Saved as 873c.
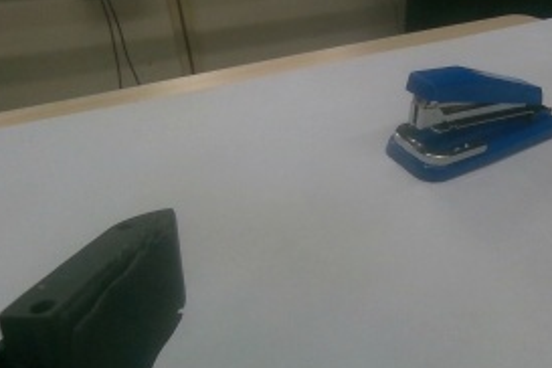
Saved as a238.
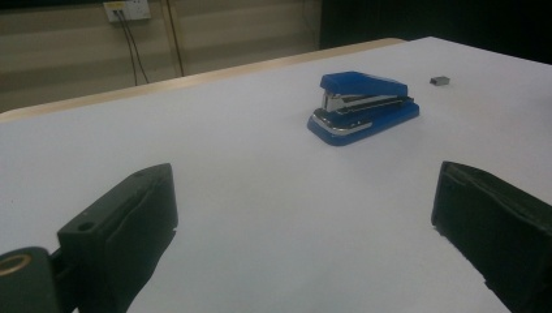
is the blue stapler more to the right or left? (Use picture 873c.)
Right
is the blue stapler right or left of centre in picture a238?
Right
